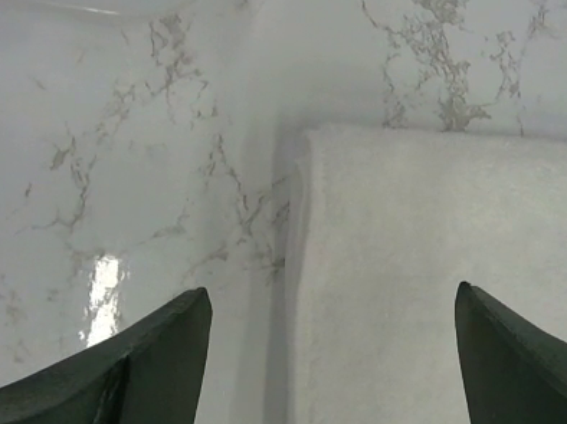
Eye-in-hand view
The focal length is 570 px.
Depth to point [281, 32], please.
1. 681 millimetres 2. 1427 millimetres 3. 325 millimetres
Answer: 3
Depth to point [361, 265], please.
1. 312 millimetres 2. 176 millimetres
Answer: 1
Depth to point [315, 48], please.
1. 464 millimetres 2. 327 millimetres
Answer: 2
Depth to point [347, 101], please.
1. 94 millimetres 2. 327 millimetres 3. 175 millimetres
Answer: 2
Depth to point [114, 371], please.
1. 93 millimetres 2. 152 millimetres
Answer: 1
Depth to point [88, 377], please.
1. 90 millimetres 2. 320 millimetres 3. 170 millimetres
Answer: 1
